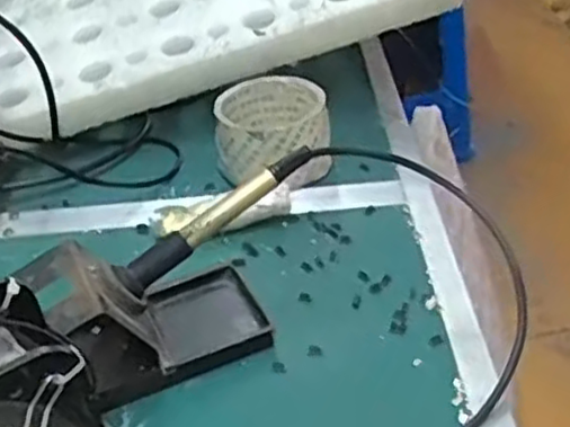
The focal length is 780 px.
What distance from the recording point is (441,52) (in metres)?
1.793

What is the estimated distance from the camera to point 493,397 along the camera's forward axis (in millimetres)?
412

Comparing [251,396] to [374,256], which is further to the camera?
[374,256]

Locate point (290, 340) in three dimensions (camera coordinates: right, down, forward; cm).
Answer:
(0.3, 7.6, 46.4)

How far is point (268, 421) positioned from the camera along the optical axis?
41.6cm

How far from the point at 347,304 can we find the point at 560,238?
4.306 feet

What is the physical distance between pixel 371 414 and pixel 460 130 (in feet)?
5.223

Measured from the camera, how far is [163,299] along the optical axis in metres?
0.486

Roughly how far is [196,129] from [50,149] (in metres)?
0.126

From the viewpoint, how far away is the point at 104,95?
0.615m

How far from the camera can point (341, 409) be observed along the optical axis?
16.66 inches

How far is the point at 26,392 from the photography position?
0.885 ft

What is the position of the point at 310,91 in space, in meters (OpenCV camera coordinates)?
(0.020, -0.095, 0.616)

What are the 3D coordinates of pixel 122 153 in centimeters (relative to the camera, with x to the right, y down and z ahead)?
(-13.9, -5.1, 66.4)

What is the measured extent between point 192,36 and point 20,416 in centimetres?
44.1

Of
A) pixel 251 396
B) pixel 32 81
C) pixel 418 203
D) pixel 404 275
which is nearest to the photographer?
pixel 251 396

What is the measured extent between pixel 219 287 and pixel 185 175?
0.160 meters

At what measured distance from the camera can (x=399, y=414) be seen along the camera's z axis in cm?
42.0

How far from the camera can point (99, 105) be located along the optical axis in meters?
0.617

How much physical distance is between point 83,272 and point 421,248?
0.226 meters

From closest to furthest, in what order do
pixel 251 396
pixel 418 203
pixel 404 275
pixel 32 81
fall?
1. pixel 251 396
2. pixel 404 275
3. pixel 418 203
4. pixel 32 81

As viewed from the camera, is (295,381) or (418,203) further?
(418,203)

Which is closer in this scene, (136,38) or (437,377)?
(437,377)
